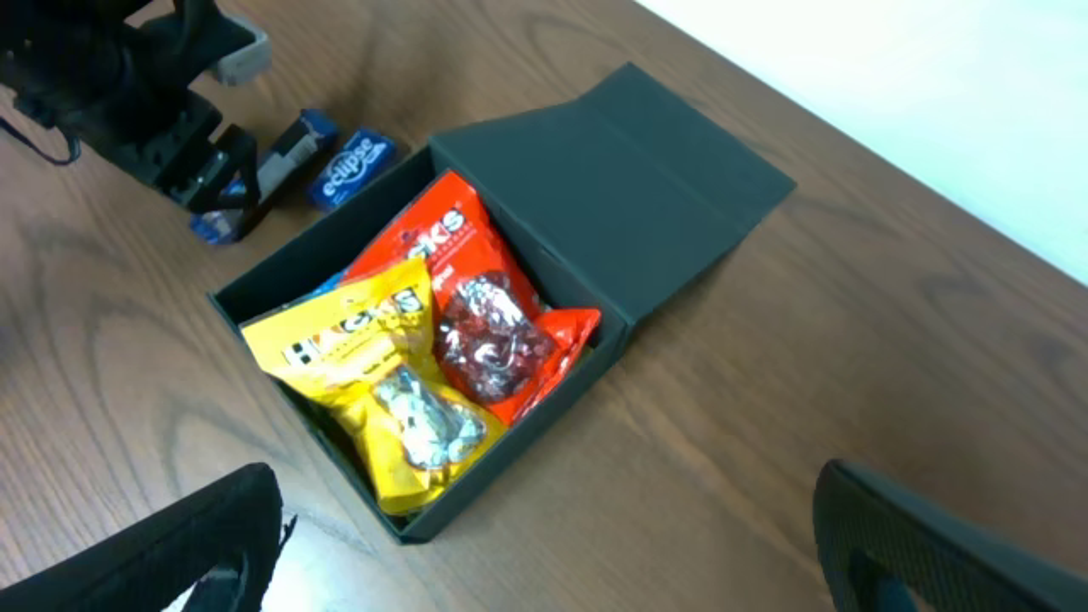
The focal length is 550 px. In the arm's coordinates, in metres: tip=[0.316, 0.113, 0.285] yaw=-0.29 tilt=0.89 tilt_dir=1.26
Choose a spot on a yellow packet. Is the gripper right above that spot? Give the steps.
Yellow packet: pixel (342, 345)
Spot straight below the gripper: (530, 555)
Offset right in the picture ≈ -0.112 m
Offset up in the picture ≈ 0.109 m
Picture right, in the arm's axes = (cos(yaw), sin(yaw)) = (cos(-0.29), sin(-0.29)) = (0.958, -0.286)
Picture up, in the arm's axes = (-sin(yaw), cos(yaw)) = (0.286, 0.958)
Move = offset right · picture right + offset up · picture up = -0.112 · (0.958, -0.286) + 0.109 · (0.286, 0.958) = (-0.076, 0.136) m
Target = tip + move = (0.316, 0.113) + (-0.076, 0.136) = (0.240, 0.249) m
Distance to move = √((-0.076)² + 0.136²) = 0.156 m
Lined up (within 0.02 m)? 0.156 ≥ 0.02, so no
